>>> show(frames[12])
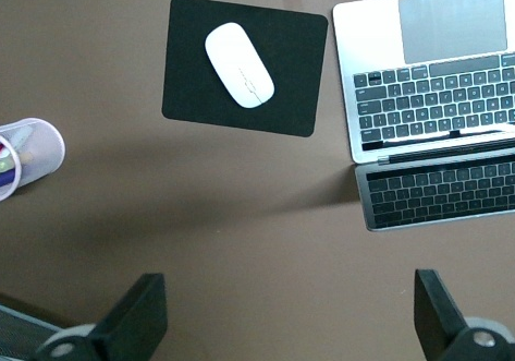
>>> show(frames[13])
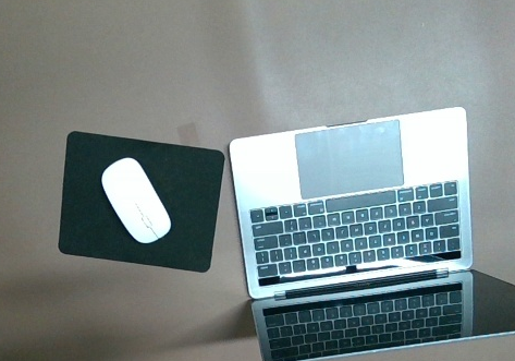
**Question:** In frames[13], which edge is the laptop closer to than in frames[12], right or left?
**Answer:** Left

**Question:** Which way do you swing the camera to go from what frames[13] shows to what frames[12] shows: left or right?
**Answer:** Left

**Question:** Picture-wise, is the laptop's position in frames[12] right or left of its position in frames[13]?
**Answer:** Right

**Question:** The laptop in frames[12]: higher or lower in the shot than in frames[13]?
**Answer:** Higher

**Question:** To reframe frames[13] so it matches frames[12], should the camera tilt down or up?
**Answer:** Down

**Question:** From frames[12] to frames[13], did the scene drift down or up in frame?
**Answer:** Down

